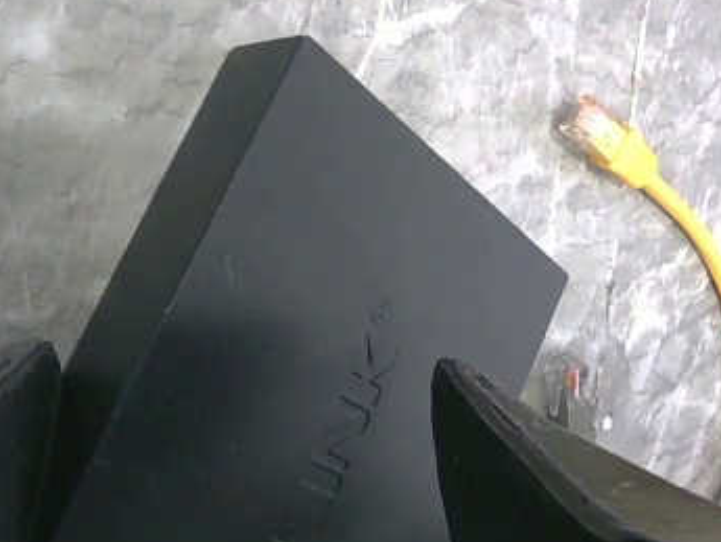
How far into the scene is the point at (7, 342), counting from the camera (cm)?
14 centimeters

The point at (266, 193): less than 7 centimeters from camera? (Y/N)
N

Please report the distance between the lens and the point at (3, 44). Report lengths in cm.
14 centimeters

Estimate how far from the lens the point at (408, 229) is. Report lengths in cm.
17 centimeters

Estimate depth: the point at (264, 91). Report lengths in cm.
15 centimeters

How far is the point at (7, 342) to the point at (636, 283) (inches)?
8 inches

